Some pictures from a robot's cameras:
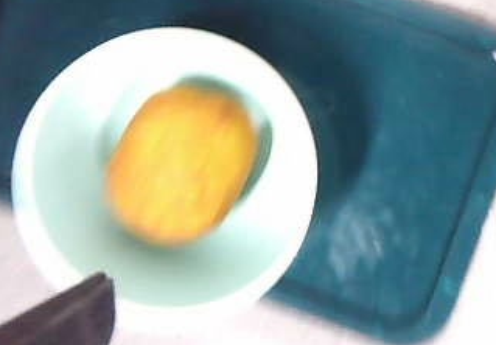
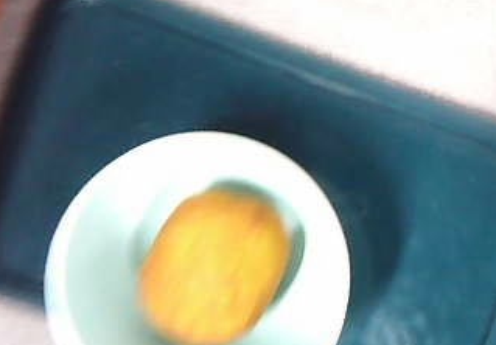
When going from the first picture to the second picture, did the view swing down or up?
up
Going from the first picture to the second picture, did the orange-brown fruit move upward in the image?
no
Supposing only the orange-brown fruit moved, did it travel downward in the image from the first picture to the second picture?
yes
